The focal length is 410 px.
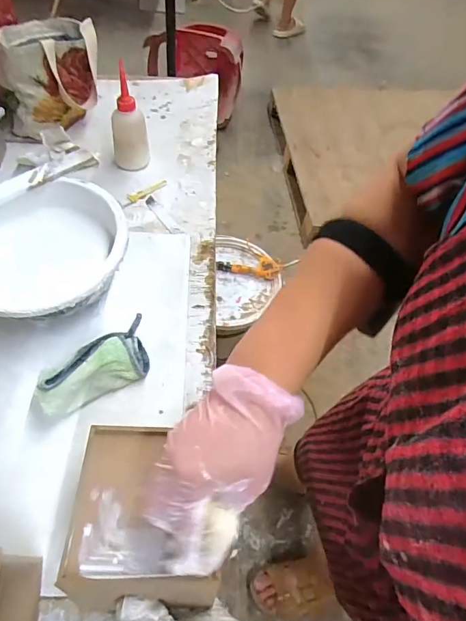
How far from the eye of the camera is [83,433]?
450 mm

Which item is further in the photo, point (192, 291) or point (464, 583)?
point (192, 291)

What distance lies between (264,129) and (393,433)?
1851mm

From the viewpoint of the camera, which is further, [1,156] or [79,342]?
[1,156]

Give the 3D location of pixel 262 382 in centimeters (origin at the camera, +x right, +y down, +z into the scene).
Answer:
(1.9, 4.7, 27.6)

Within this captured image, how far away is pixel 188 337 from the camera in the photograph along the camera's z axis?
0.540m

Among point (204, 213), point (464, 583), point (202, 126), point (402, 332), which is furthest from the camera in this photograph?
point (202, 126)

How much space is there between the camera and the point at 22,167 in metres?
0.675

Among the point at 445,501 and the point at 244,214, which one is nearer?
the point at 445,501

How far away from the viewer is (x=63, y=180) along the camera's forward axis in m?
0.544

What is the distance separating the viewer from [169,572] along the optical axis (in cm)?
28.4

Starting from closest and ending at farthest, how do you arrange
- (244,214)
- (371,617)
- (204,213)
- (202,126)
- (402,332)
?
(402,332)
(371,617)
(204,213)
(202,126)
(244,214)

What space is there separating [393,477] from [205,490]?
11.5cm

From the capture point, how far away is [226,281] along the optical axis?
42.98 inches

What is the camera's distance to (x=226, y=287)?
3.552ft

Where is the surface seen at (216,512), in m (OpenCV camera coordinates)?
(-0.012, 0.131, 0.272)

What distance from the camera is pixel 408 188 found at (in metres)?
0.296

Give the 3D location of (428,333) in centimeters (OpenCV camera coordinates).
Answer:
(10.2, 1.1, 22.1)

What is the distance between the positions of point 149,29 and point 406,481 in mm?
2863

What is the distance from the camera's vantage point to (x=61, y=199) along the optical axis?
21.32 inches

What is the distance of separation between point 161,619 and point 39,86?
2.531ft

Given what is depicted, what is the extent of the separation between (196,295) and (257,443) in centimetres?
33.0

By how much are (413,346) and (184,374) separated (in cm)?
32.3
